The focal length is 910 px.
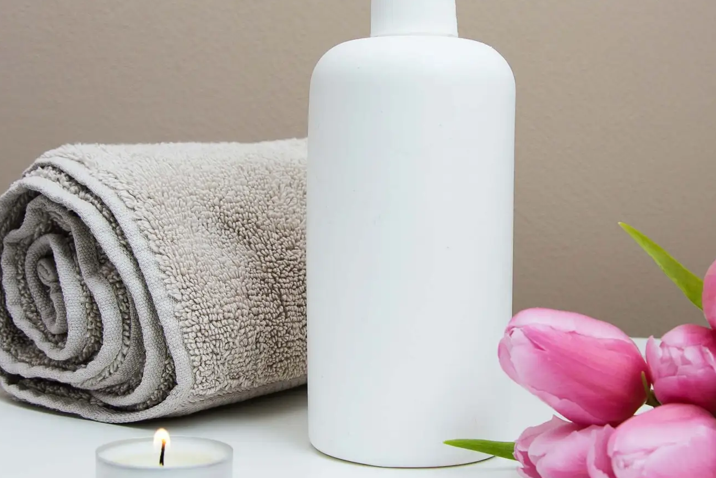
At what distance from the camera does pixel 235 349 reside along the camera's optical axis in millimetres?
485

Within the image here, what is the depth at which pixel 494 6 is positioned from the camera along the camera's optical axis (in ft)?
2.75

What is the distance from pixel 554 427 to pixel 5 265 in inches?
13.0

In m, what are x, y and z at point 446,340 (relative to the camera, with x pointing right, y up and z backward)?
(0.04, -0.05, -0.41)

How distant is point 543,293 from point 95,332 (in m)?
0.48

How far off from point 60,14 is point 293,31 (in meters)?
0.22

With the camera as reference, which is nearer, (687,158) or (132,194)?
(132,194)

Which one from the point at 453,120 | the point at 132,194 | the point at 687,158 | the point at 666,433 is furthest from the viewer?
the point at 687,158

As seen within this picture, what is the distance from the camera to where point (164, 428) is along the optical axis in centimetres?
50

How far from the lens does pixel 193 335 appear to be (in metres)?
0.46

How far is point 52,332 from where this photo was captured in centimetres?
51

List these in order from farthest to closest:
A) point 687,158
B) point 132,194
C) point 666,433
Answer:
point 687,158, point 132,194, point 666,433

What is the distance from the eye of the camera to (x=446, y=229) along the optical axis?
41cm

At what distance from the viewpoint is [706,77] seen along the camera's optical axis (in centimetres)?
83

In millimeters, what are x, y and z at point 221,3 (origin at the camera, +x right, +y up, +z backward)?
(-128, 222, -865)

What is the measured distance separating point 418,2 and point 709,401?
218mm

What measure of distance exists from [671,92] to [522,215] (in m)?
0.18

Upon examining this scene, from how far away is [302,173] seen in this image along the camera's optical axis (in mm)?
574

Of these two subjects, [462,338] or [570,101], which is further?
[570,101]

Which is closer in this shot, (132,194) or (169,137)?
(132,194)

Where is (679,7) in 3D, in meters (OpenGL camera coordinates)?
(0.30, 0.21, -0.82)

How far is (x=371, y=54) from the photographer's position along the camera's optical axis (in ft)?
1.34

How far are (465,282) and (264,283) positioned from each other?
0.14 metres
